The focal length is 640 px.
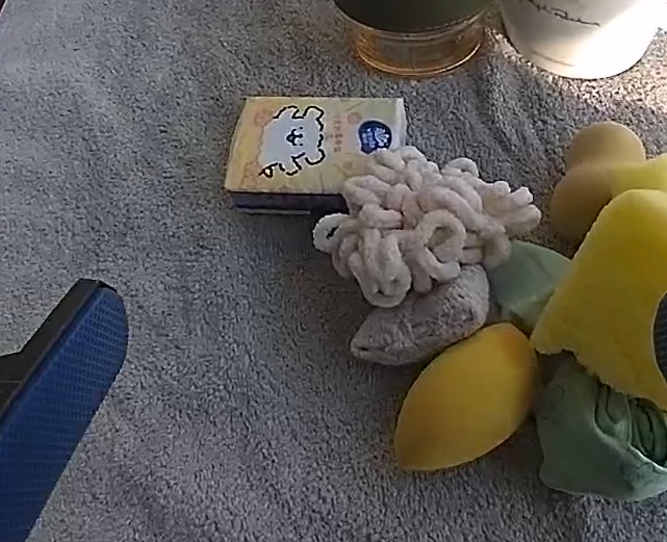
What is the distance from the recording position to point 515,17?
289mm

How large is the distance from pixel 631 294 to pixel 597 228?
0.076 feet

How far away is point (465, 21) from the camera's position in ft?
0.893

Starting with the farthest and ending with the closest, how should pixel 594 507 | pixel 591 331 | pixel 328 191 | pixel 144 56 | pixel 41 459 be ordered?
pixel 144 56 → pixel 328 191 → pixel 594 507 → pixel 591 331 → pixel 41 459

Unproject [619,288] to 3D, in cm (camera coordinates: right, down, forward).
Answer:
(8.4, 0.8, 17.9)

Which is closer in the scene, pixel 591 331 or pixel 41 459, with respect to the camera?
pixel 41 459

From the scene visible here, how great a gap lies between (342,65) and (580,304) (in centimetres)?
19.3

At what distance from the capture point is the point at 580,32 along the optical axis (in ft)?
0.883

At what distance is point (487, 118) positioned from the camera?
0.295 metres

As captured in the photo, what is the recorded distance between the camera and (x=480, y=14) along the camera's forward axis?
0.894ft

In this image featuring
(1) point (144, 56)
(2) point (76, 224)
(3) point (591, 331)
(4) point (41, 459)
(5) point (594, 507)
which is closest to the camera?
(4) point (41, 459)

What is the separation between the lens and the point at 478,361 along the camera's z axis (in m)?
0.214

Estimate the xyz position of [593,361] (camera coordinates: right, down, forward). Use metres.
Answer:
(0.080, 0.032, 0.191)

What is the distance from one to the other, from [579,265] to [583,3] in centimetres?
13.8

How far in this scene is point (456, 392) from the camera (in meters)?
0.211

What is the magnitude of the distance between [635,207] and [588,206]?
0.060m

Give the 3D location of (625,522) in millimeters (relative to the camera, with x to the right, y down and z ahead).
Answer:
(103, 100, 209)

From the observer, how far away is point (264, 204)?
27.8cm

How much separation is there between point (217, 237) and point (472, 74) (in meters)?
0.151

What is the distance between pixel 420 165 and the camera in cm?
24.7

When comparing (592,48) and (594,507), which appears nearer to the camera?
(594,507)

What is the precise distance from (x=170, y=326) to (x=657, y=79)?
26.3 centimetres

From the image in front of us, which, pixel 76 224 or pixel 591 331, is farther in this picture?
pixel 76 224
